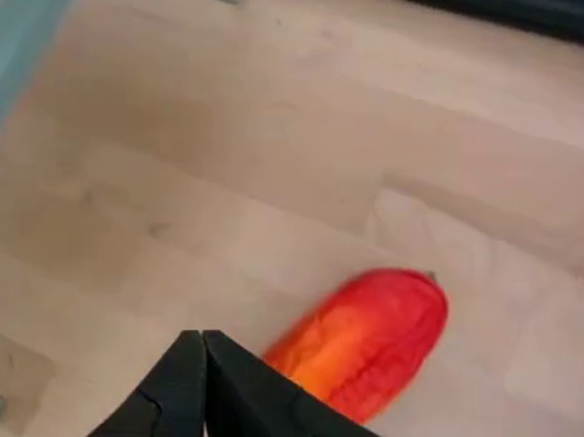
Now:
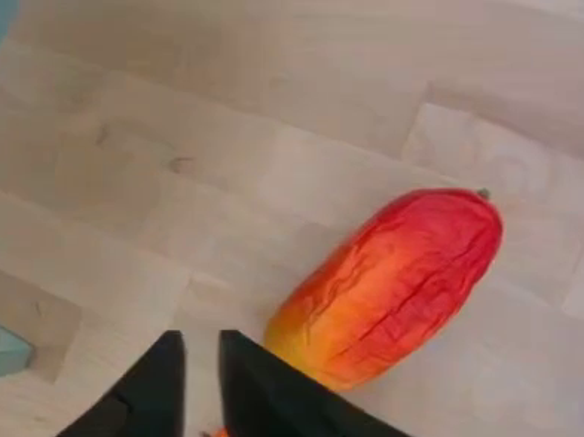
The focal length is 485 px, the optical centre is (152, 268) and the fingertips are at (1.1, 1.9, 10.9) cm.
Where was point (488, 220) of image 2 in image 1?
[436, 300]
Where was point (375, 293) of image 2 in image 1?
[335, 362]
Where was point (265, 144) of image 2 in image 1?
[236, 216]
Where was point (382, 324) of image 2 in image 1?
[341, 392]
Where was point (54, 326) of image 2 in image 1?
[25, 379]
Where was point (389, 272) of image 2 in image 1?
[348, 343]
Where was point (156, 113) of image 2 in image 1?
[138, 181]
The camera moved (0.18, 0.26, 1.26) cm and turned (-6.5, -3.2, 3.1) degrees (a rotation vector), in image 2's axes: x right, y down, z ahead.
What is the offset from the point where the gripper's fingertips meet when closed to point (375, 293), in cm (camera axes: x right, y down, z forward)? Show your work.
Match in image 1: (335, 362)
Lens distortion: small
With the camera's turn undone = (335, 362) rotated by (6.5, 3.2, -3.1) degrees = (367, 297)
Shift in x = 367 − 375 = -8 px, too small to triangulate
Estimated depth ≈ 20.5 cm
Right of the camera = (x − centre x) × depth / focal length = (375 − 152) × 20.5 / 485 = 9.4 cm
Down from the camera = (y − centre y) × depth / focal length = (293 − 268) × 20.5 / 485 = 1.1 cm
Offset = (right, down, depth) − fingertips = (9.4, 1.1, 20.5) − (1.1, 1.9, 10.9) = (8.3, -0.8, 9.6) cm
If I closed now, would that point be between the fingertips? no
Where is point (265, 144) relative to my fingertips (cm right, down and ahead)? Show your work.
Match in image 1: (236, 216)
Lens distortion: small
With the camera's turn undone = (236, 216) rotated by (6.5, 3.2, -3.1) degrees = (262, 153)
Shift in y = 153 − 144 = 9 px, too small to triangulate
Estimated depth ≈ 27.5 cm
Right of the camera = (x − centre x) × depth / focal length = (265 − 152) × 27.5 / 485 = 6.4 cm
Down from the camera = (y − centre y) × depth / focal length = (144 − 268) × 27.5 / 485 = -7.0 cm
Offset = (right, down, depth) − fingertips = (6.4, -7.0, 27.5) − (1.1, 1.9, 10.9) = (5.3, -8.9, 16.6) cm
If I closed now, would that point be between the fingertips? no
